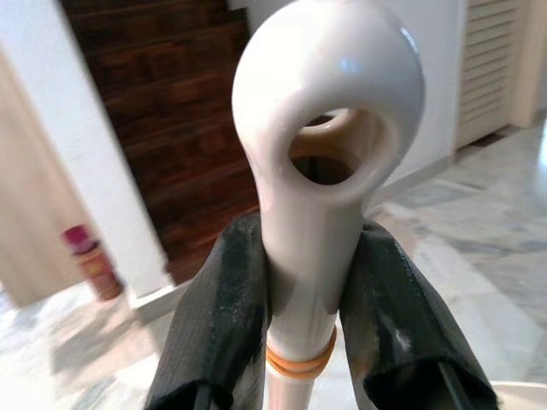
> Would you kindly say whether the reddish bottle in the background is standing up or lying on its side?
The reddish bottle is standing upright on the floor.
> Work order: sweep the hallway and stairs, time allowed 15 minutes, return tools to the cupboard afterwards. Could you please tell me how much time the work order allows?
15 minutes
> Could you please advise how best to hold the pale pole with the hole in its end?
Grip it firmly around the shaft
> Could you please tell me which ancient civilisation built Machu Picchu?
The Inca
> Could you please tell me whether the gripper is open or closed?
Closed around the pale handle
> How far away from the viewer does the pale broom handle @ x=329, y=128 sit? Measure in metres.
0.067
